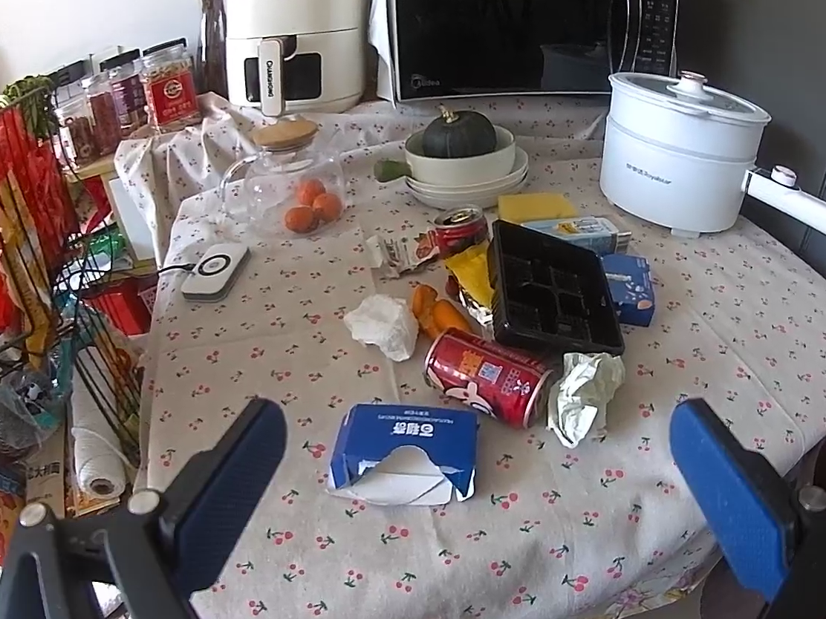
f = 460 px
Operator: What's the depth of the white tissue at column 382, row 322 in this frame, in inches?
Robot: ~14.7 inches
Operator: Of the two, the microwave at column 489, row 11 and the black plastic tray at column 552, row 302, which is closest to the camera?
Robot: The black plastic tray
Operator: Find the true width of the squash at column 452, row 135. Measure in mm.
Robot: ~98 millimeters
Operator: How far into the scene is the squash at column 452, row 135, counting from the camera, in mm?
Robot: ~571 millimeters
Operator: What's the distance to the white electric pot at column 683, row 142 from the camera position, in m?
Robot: ~0.490 meters
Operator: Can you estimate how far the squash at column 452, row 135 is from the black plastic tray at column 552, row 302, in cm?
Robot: ~30.0 centimeters
